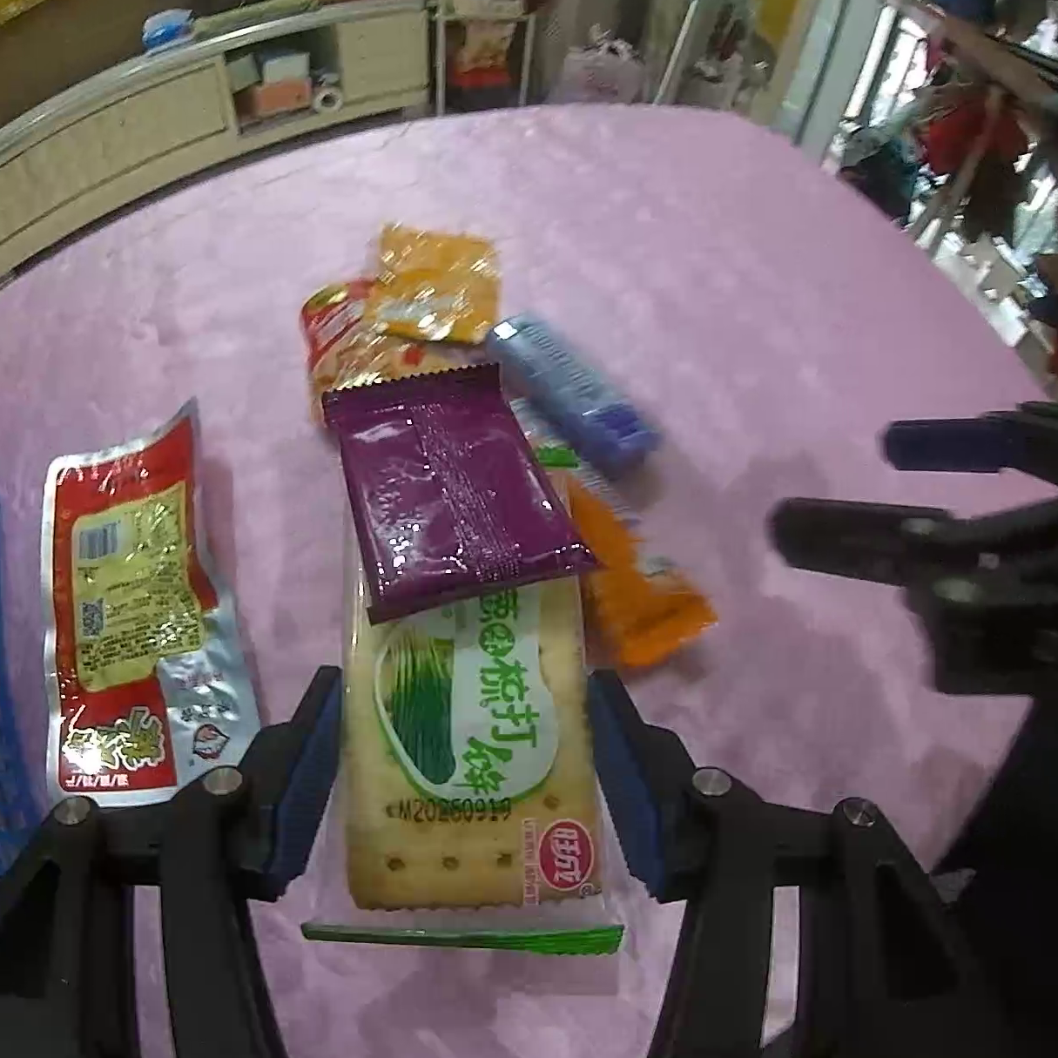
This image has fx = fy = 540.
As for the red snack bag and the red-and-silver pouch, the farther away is the red snack bag.
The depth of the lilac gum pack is 19 cm.
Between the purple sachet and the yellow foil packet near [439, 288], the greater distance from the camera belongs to the yellow foil packet.
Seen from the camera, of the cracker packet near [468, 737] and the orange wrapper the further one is the orange wrapper.
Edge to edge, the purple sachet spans 5 cm.
